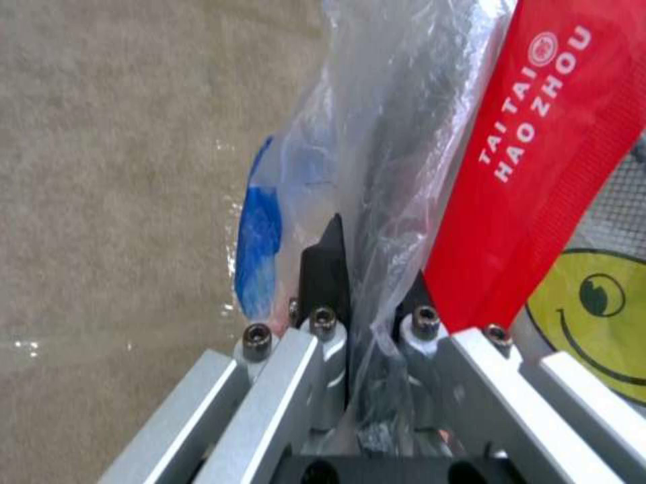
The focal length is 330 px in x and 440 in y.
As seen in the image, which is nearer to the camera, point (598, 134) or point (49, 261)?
point (598, 134)

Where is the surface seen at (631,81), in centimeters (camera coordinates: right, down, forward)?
(10.4, -4.1, 11.0)

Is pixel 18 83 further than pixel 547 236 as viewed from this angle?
Yes

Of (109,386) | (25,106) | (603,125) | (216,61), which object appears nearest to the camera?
(603,125)

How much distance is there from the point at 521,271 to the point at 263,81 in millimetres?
699

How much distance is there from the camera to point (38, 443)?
358 millimetres

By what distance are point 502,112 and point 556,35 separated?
2.6cm

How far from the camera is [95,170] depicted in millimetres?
510

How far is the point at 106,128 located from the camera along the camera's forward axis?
1.796ft

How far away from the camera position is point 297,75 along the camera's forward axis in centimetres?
79.7

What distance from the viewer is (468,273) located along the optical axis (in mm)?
151

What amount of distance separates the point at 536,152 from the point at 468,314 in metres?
0.060

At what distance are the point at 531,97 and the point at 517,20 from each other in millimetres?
25

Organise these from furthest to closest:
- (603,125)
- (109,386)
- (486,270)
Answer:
(109,386)
(486,270)
(603,125)

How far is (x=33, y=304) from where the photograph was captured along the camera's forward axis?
0.408m

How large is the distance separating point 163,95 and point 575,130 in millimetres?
662

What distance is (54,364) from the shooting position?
39.1 centimetres

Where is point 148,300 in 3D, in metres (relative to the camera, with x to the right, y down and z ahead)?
(-0.245, 0.062, 0.460)

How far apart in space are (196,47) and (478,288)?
0.733 metres

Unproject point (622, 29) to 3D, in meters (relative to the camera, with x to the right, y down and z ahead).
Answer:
(0.102, -0.054, 0.110)

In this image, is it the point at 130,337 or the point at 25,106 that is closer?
the point at 130,337

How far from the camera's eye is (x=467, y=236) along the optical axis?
15.0 centimetres

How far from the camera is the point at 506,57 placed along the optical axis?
0.132m
